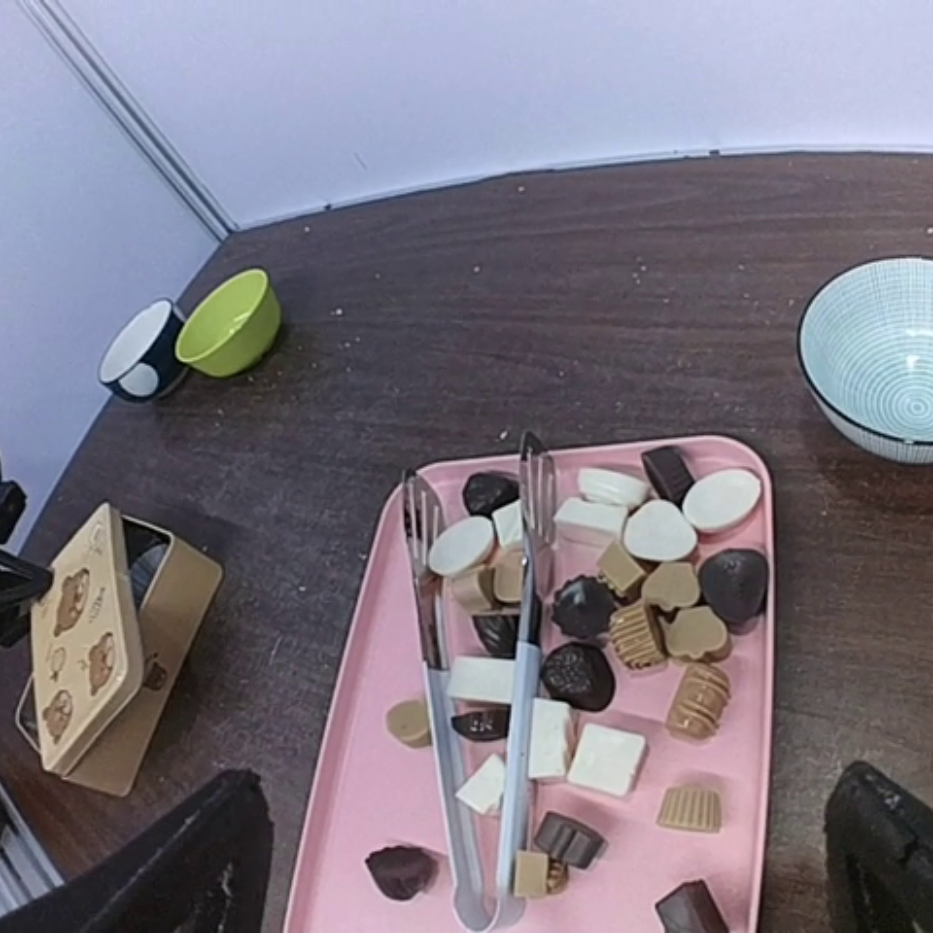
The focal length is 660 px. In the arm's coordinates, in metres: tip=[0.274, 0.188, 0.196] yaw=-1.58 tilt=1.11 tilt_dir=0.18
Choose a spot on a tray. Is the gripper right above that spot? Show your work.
Tray: pixel (341, 797)
Going straight down, the gripper lands at: (713, 856)
Offset right in the image ≈ -0.184 m
Offset up in the image ≈ 0.036 m
Image right, in the arm's axes = (cos(yaw), sin(yaw)) = (cos(-1.58), sin(-1.58)) = (-0.009, -1.000)
Image up, in the arm's axes = (-sin(yaw), cos(yaw)) = (1.000, -0.009)
Move = offset right · image right + offset up · image up = -0.184 · (-0.009, -1.000) + 0.036 · (1.000, -0.009) = (0.038, 0.184) m
Target = tip + move = (0.274, 0.188) + (0.038, 0.184) = (0.312, 0.372) m
Distance to move = √(0.038² + 0.184²) = 0.188 m
Lined up (within 0.02 m)? 0.188 ≥ 0.02, so no
